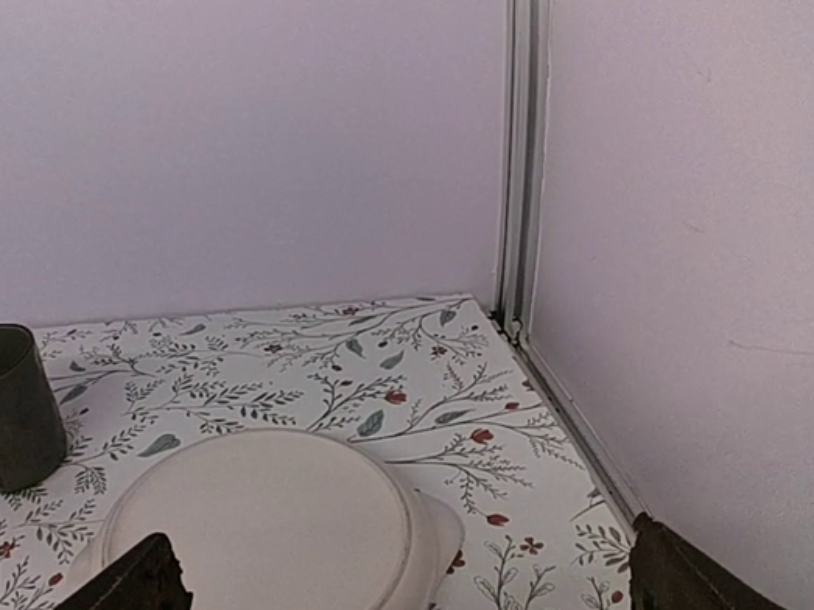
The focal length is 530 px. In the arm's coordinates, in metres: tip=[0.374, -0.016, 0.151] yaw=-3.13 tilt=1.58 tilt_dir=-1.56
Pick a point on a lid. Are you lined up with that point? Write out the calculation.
Lid: at (288, 526)
Going straight down, the gripper lands: below the image
Gap right in the image: about -0.058 m
Gap up in the image: about 0.112 m
Image right, in the arm's axes = (cos(yaw), sin(yaw)) = (cos(-3.13), sin(-3.13)) = (-1.000, -0.012)
Image up, in the arm's axes = (-sin(yaw), cos(yaw)) = (0.012, -1.000)
Move = gap right * image right + gap up * image up = -0.058 * (-1.000, -0.012) + 0.112 * (0.012, -1.000) = (0.059, -0.111) m
Target = tip + move = (0.374, -0.016) + (0.059, -0.111) = (0.433, -0.127) m
Distance to move = sqrt(0.059^2 + (-0.111)^2) = 0.126 m
Lined up (within 0.02 m)? 0.126 >= 0.02, so no
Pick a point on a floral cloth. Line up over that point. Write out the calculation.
Floral cloth: at (416, 382)
Going straight down, the gripper lands: below the image
Gap right in the image: about 0.011 m
Gap up in the image: about 0.280 m
Image right, in the arm's axes = (cos(yaw), sin(yaw)) = (cos(-3.13), sin(-3.13)) = (-1.000, -0.012)
Image up, in the arm's axes = (-sin(yaw), cos(yaw)) = (0.012, -1.000)
Move = gap right * image right + gap up * image up = 0.011 * (-1.000, -0.012) + 0.280 * (0.012, -1.000) = (-0.008, -0.280) m
Target = tip + move = (0.374, -0.016) + (-0.008, -0.280) = (0.366, -0.296) m
Distance to move = sqrt((-0.008)^2 + (-0.280)^2) = 0.280 m
Lined up before the move (within 0.02 m)? 0.280 >= 0.02, so no
